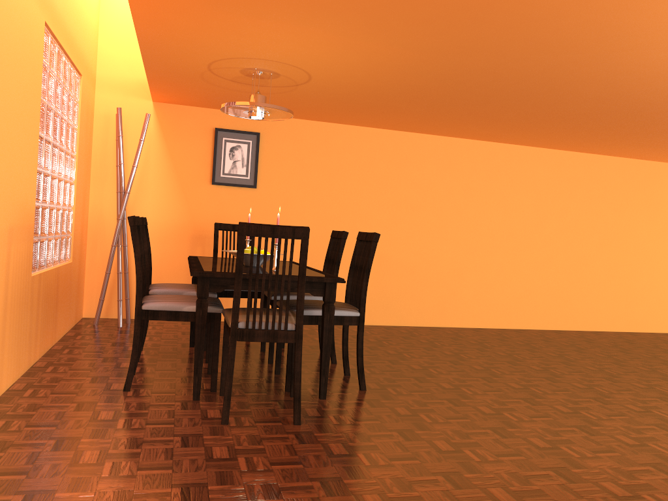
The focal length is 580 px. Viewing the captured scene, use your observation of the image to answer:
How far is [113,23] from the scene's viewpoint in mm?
4433

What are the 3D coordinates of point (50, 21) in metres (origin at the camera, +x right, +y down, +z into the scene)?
(-1.43, -1.15, 2.91)

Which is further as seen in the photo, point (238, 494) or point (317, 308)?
point (317, 308)

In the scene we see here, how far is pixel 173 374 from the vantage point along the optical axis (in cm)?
297

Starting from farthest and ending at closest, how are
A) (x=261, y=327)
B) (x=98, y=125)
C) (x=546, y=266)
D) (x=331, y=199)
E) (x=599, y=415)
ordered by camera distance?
(x=546, y=266) → (x=331, y=199) → (x=98, y=125) → (x=599, y=415) → (x=261, y=327)

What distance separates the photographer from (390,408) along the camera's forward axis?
2.65 meters

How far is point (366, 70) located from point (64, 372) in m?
2.27

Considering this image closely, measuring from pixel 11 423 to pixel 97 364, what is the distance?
93 cm

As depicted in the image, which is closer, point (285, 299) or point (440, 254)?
point (285, 299)

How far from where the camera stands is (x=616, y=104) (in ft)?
11.9

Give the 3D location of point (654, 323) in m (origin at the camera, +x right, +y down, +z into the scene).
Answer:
(3.24, 0.73, 5.85)

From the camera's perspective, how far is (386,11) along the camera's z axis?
240cm

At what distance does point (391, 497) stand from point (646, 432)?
1.45 meters

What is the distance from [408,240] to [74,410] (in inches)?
132

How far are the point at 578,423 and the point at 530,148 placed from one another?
11.0ft

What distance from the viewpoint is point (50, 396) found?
249 centimetres

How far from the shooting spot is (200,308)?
2.54 m

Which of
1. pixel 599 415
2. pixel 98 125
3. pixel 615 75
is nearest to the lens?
pixel 599 415

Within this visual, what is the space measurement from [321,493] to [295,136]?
353cm

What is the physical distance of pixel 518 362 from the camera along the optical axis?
12.8 feet

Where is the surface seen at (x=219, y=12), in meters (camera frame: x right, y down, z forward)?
(-0.50, -1.04, 2.53)

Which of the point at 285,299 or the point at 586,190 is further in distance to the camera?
the point at 586,190

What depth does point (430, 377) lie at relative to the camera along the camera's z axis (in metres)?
3.30
